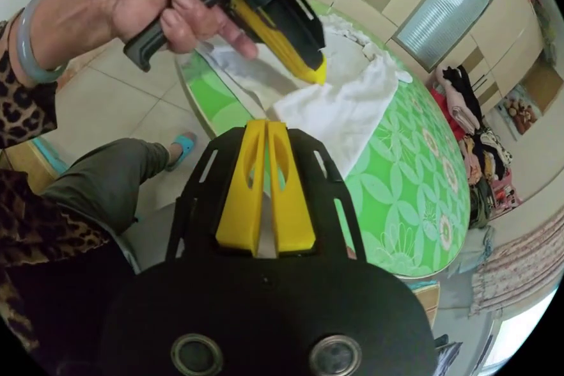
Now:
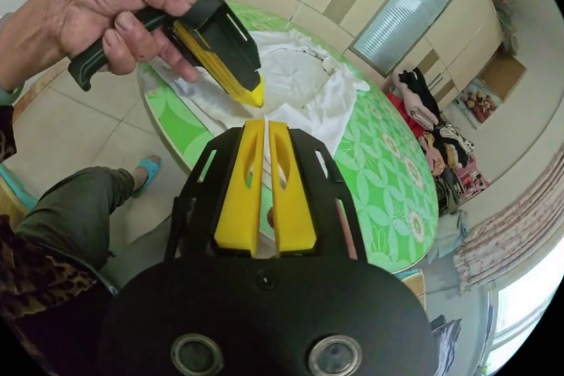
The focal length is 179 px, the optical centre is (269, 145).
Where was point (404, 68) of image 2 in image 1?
[448, 64]
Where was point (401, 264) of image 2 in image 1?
[423, 270]
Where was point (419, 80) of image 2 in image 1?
[463, 78]
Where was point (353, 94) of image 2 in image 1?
[394, 84]
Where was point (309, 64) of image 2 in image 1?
[349, 48]
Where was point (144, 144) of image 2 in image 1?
[181, 122]
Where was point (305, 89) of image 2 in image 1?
[343, 72]
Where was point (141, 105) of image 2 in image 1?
[178, 85]
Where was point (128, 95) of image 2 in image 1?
[168, 75]
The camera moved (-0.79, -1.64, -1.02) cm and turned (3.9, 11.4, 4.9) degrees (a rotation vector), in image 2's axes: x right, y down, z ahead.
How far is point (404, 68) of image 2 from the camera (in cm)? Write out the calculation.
In image 1: (448, 64)
Lens distortion: too large to triangulate
Estimated depth ≈ 131.6 cm
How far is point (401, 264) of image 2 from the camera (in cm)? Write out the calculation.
In image 1: (423, 270)
Lens distortion: too large to triangulate
Estimated depth ≈ 22.7 cm
